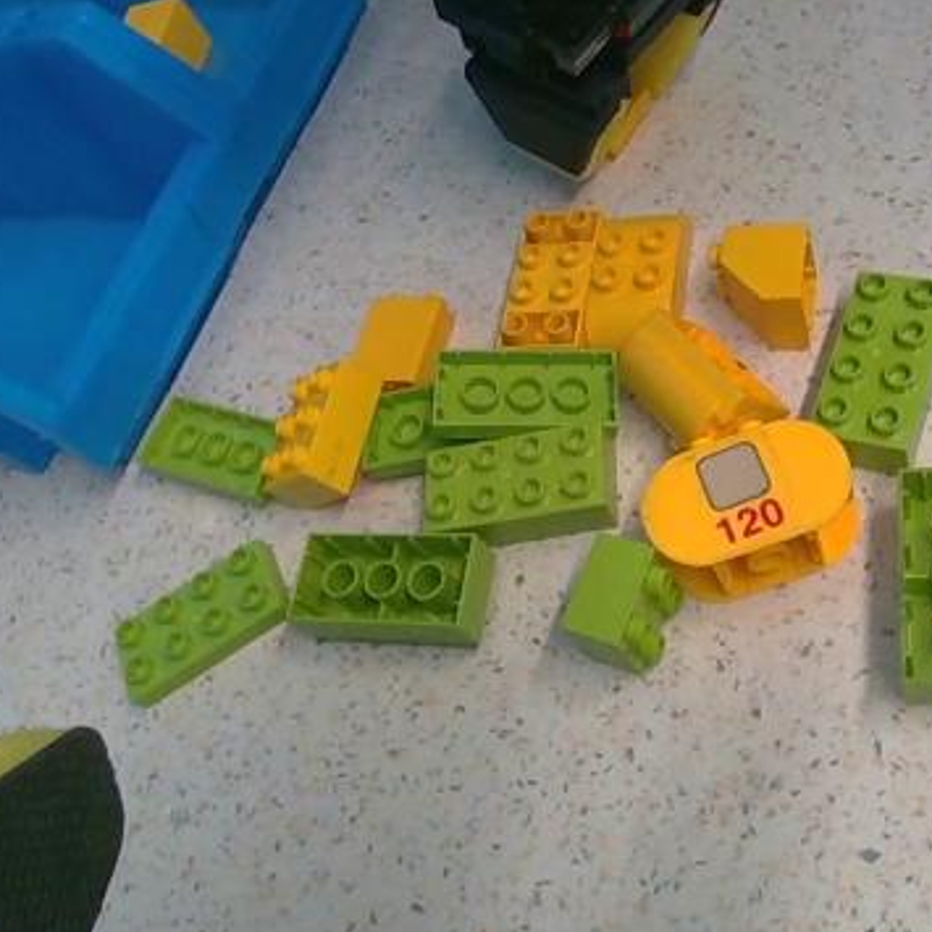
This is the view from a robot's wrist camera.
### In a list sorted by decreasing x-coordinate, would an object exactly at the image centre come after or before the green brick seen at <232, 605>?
before

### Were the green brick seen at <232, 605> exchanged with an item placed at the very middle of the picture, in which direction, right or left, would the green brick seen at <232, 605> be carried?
right

